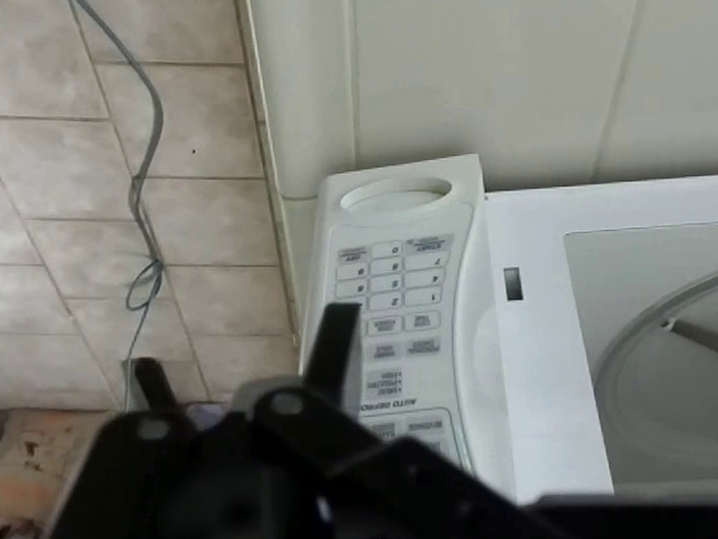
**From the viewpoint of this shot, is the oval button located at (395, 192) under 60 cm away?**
Yes.

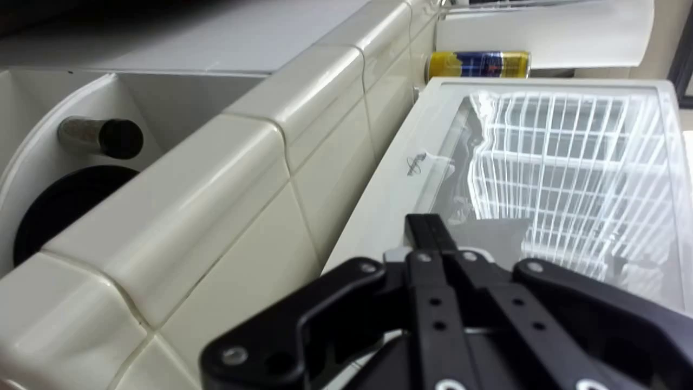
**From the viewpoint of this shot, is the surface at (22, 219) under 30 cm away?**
No.

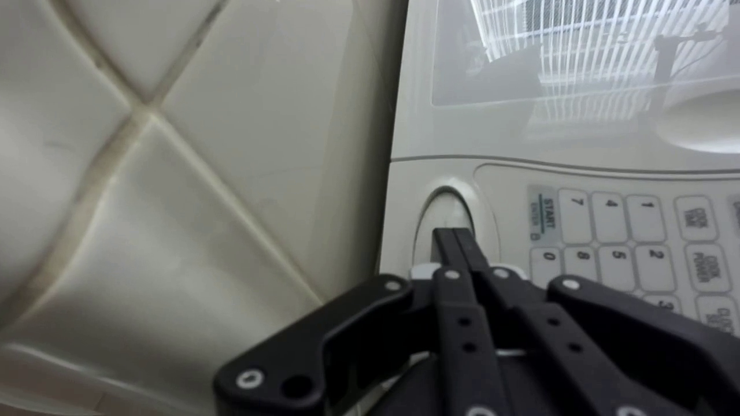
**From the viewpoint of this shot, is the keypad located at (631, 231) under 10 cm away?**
No.

